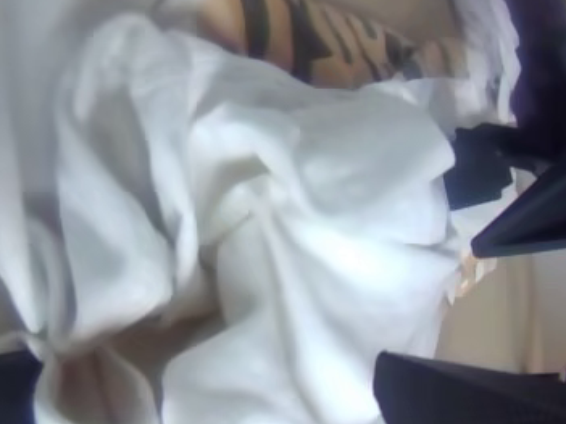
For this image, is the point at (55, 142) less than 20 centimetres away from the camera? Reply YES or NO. YES
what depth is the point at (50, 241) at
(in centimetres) 9.1 centimetres
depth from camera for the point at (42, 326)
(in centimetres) 8.9 centimetres
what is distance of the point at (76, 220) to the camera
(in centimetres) 9.3 centimetres
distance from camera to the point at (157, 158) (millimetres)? 107 millimetres
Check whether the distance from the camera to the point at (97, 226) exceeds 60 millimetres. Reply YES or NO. YES
